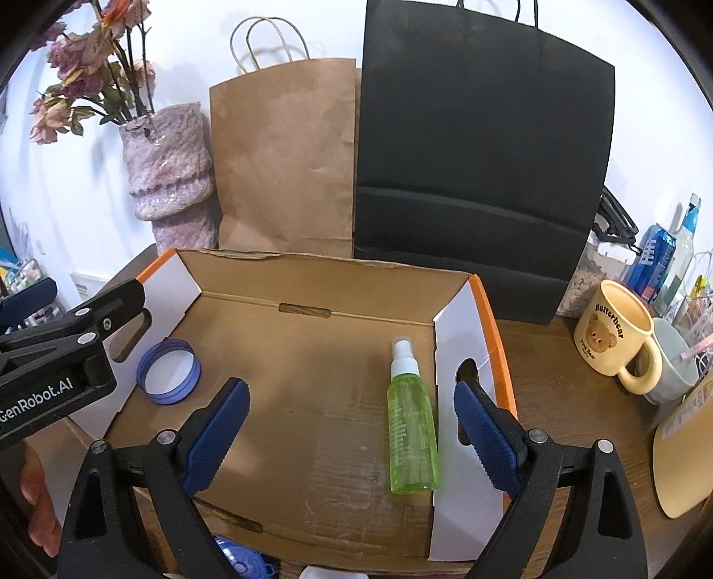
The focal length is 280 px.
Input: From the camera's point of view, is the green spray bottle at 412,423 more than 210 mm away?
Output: no
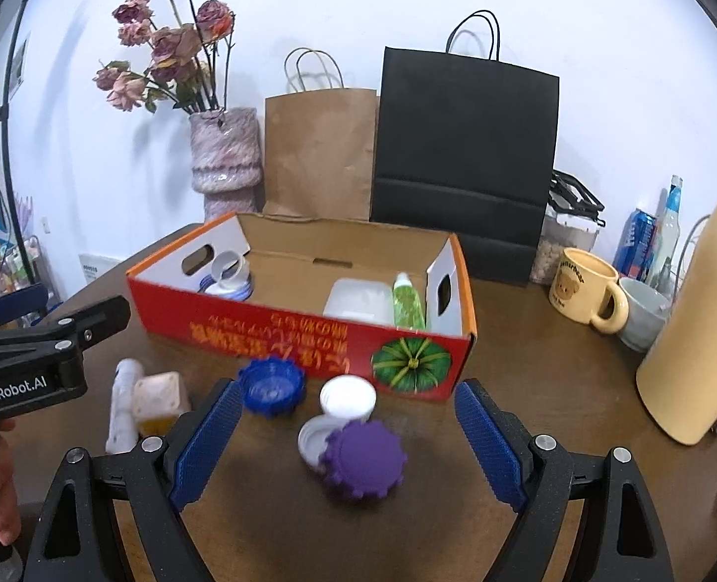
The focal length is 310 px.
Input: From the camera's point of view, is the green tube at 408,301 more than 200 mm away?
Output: yes
